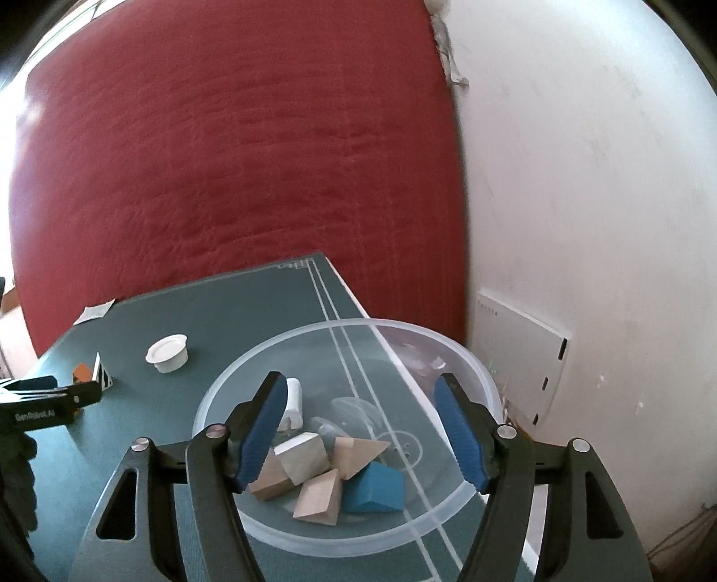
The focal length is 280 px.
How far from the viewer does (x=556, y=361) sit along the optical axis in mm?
572

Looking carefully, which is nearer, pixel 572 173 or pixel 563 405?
pixel 572 173

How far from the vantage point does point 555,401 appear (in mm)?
591

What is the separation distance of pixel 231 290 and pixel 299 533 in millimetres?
502

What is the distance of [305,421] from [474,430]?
164 mm

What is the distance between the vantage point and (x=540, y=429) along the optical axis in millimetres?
649

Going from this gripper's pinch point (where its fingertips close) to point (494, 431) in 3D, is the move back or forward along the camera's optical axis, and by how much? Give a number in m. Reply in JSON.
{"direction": "back", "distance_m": 0.059}

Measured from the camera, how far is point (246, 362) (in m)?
0.237

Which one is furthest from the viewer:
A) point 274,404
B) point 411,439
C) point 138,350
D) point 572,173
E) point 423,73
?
point 423,73

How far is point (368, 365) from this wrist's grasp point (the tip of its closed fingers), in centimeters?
13.2

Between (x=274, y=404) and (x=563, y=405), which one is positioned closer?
(x=274, y=404)

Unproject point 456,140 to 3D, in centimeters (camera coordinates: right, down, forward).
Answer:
(29.8, -50.9, 73.2)

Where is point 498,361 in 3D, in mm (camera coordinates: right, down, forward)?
(447, 197, 821)

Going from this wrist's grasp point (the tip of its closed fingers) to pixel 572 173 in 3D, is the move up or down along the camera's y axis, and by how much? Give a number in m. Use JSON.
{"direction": "up", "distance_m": 0.316}

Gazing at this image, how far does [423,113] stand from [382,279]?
1.735 feet

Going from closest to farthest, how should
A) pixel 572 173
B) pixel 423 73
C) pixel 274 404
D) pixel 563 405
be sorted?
pixel 274 404
pixel 572 173
pixel 563 405
pixel 423 73

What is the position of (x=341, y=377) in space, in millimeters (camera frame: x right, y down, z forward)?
(-19, 70, 249)

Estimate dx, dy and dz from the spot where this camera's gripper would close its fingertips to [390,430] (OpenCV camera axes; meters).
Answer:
(0.020, 0.058, 0.060)

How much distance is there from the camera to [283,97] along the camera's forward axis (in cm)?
56.2

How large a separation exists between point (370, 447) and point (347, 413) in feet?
0.191

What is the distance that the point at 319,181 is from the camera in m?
0.670

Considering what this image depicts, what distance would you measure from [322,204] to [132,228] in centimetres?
54.7

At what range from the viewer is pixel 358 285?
0.793 m

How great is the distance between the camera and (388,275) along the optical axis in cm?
81.1

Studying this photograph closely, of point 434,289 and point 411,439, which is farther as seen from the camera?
point 434,289

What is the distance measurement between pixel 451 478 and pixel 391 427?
0.062 meters

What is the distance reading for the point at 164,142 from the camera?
0.502 meters
